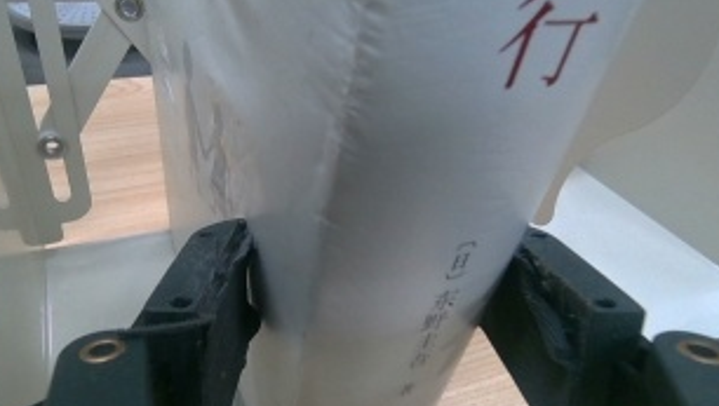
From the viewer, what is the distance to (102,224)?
0.22 m

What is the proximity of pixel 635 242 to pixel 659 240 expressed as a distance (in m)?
0.02

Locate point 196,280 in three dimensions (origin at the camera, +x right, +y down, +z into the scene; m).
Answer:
(-0.025, 0.012, 0.075)

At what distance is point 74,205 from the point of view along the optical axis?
0.20m

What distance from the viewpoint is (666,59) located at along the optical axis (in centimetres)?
18.6

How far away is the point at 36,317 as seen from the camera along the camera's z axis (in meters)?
0.17

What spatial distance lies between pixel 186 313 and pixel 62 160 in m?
0.18

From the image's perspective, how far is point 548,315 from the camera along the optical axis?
8.0cm

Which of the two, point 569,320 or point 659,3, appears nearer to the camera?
point 569,320

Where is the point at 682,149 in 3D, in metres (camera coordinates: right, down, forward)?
(0.165, -0.027, 0.278)

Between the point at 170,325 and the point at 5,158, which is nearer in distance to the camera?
the point at 170,325

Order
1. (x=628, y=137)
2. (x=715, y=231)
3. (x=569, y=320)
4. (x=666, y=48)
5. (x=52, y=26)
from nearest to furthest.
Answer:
(x=569, y=320), (x=52, y=26), (x=666, y=48), (x=715, y=231), (x=628, y=137)

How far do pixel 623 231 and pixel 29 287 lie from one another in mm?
285

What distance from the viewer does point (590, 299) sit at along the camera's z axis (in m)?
0.07

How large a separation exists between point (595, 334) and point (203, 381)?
53 mm

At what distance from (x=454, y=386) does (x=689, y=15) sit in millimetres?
148

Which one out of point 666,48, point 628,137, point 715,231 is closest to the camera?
point 666,48

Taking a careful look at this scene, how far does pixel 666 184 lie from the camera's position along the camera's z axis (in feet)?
0.95

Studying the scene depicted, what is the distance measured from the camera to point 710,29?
0.580 feet

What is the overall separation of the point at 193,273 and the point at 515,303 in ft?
0.17

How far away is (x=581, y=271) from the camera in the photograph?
0.08 meters

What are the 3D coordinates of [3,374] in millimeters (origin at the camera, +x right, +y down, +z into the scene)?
(-84, 40, 111)

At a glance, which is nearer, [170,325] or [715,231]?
[170,325]
